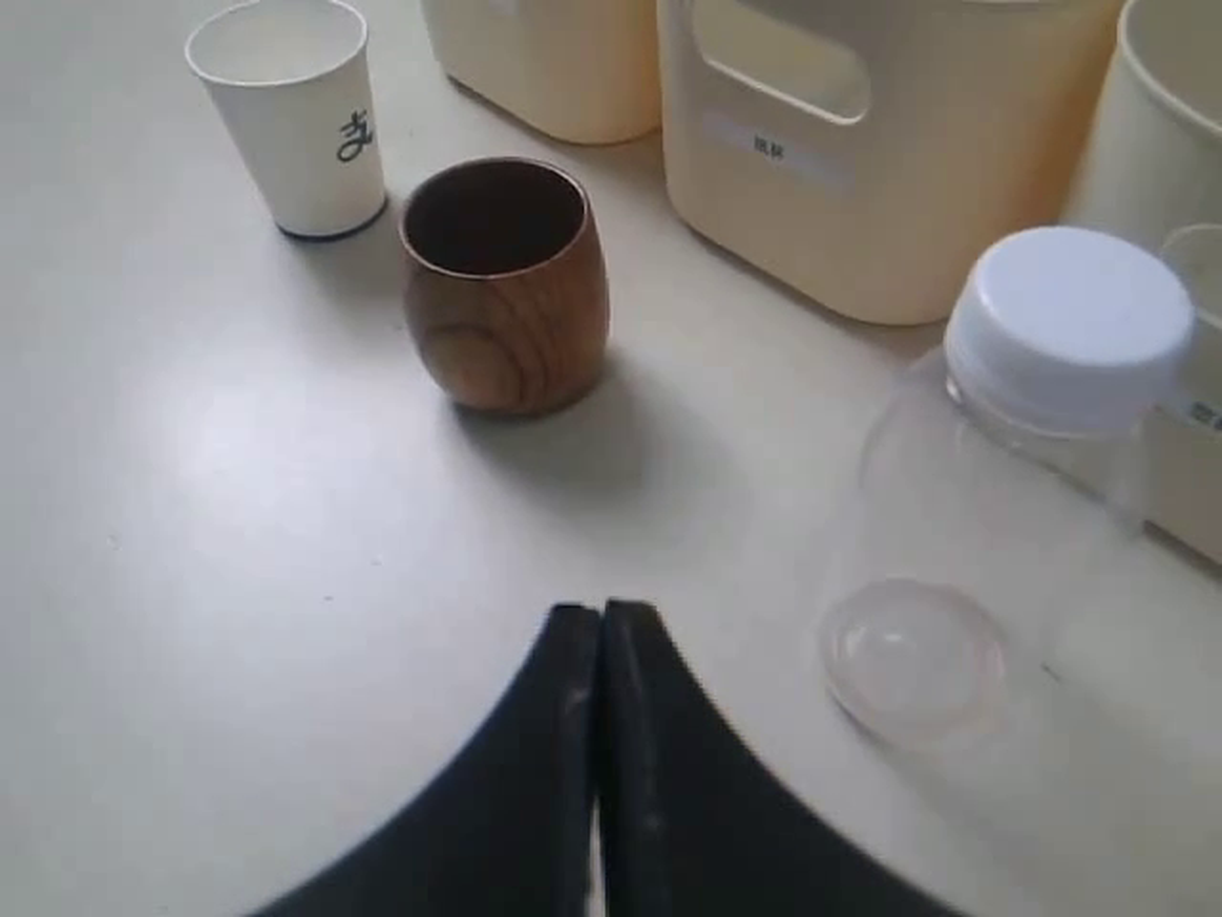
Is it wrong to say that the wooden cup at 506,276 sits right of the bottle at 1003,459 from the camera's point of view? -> yes
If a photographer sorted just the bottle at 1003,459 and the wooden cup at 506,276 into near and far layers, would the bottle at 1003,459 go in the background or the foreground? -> the foreground
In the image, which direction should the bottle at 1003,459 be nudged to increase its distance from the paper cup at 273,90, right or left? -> right
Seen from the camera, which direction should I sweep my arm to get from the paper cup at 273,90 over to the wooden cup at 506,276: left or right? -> right
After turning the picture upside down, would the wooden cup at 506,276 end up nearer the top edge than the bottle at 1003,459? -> no
